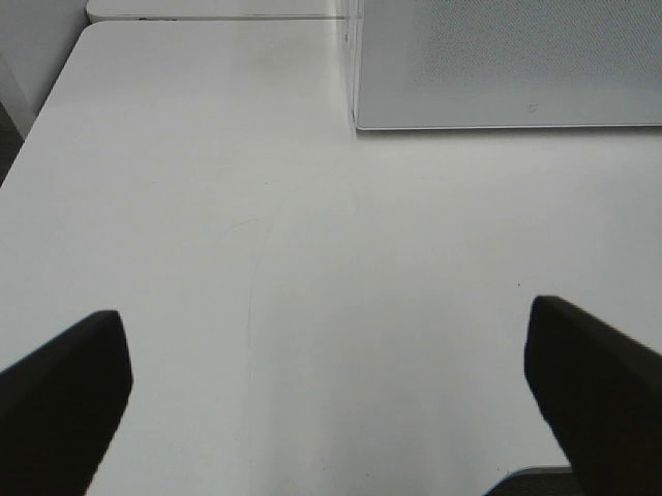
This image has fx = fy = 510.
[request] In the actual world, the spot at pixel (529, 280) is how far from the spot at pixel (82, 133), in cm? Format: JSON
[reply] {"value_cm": 47.2}
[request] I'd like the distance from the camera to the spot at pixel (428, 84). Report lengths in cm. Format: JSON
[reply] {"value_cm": 49.2}
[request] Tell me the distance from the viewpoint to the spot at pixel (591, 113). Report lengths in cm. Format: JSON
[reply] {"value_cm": 52.5}
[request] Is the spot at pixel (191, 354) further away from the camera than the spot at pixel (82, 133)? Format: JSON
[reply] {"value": false}
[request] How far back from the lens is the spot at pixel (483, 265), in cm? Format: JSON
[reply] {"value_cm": 43.5}
